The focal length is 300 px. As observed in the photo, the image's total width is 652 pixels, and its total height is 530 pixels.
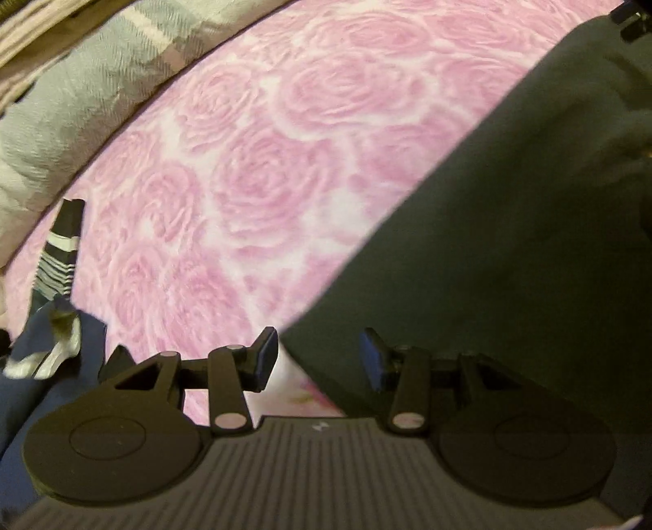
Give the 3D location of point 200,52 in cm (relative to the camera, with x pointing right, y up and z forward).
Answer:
(-17.3, 30.0, 33.0)

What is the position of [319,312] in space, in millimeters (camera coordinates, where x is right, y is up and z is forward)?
(-2, -32, 203)

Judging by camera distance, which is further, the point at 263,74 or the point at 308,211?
the point at 263,74

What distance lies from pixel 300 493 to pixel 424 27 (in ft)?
1.305

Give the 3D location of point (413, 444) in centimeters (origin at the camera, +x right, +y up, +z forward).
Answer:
(1.8, -3.6, 5.2)

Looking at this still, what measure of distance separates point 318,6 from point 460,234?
14.91 inches

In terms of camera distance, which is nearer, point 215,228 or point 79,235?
point 215,228

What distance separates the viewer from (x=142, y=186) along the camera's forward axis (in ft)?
0.971

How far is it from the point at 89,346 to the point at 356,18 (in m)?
0.494

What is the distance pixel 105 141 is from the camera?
348 millimetres

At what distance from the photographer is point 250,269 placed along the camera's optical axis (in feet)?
0.750

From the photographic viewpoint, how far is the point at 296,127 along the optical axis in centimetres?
25.6

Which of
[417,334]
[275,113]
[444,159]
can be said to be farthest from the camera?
[275,113]

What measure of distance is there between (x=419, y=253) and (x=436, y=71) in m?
0.189

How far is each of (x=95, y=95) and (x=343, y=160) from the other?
1.196ft

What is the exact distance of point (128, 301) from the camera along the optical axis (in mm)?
258

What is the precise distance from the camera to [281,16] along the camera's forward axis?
1.071ft

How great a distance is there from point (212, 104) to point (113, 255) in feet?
0.665

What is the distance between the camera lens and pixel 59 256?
295mm

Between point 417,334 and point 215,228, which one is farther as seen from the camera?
point 215,228

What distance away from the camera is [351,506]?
38mm

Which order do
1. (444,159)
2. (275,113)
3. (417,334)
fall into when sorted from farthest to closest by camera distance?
1. (275,113)
2. (444,159)
3. (417,334)

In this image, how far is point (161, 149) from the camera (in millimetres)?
304
